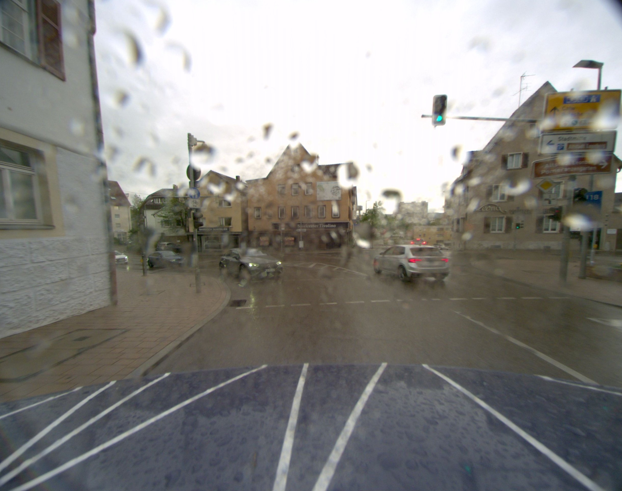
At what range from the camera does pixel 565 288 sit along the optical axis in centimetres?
813

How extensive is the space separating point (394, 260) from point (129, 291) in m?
11.3

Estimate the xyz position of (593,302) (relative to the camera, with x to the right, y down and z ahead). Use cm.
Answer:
(777, 157, 650)

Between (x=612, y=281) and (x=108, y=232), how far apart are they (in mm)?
16259

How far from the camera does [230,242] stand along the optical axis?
35072 mm

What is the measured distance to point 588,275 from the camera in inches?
375

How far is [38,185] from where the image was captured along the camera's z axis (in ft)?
14.2

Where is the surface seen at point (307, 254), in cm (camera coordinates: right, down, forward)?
(-42, 99, 2481)

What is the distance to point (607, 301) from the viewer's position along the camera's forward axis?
6521 millimetres

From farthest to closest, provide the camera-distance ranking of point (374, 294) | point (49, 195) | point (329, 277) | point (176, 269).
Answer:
point (176, 269) → point (329, 277) → point (374, 294) → point (49, 195)

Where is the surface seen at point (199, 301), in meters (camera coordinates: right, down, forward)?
(-3.43, 1.71, 6.98)

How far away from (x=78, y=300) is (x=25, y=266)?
50.4 inches

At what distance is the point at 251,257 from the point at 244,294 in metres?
4.99

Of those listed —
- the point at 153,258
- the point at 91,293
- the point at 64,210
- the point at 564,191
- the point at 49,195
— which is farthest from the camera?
the point at 564,191

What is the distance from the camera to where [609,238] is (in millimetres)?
21695

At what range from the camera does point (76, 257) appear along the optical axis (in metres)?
4.99

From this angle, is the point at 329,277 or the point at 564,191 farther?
the point at 564,191

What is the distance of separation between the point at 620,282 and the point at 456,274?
6.00 metres

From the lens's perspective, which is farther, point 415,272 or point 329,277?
point 329,277

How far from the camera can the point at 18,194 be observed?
165 inches

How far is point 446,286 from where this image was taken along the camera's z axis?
8021 mm

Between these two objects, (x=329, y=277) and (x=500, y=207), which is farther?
(x=500, y=207)

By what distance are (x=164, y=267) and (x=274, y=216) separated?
14465 millimetres
